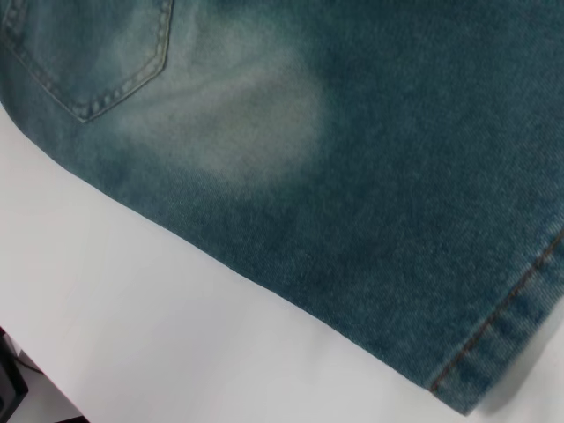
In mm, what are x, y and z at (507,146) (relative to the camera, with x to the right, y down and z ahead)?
(87, -26, 215)

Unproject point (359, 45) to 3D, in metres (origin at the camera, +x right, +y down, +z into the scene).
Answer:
(0.033, -0.078, 0.249)

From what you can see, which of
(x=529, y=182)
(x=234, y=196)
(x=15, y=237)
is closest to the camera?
(x=529, y=182)

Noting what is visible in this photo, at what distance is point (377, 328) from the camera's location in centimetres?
23.4

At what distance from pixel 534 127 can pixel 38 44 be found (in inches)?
12.71

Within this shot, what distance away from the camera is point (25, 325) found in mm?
361

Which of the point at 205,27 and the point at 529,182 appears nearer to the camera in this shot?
the point at 529,182

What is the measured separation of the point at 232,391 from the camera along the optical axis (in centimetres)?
27.1

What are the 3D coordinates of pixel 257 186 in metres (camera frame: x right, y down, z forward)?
(-0.015, -0.014, 0.272)

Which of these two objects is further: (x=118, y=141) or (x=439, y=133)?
(x=118, y=141)

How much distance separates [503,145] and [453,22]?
0.058 m

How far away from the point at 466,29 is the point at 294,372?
0.171 m

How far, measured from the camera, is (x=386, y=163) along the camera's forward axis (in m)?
0.239

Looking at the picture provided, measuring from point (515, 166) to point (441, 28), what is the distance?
0.223 feet

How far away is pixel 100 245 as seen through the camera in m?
0.330

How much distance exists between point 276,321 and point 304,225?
1.94 inches

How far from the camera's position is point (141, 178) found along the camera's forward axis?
1.028 feet

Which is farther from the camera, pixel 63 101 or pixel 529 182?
pixel 63 101

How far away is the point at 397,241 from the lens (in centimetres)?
23.3

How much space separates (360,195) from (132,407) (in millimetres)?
180

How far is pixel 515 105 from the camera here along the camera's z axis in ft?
0.703

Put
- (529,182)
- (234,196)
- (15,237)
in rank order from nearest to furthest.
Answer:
(529,182), (234,196), (15,237)

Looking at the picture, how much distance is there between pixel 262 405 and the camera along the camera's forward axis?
26.1cm
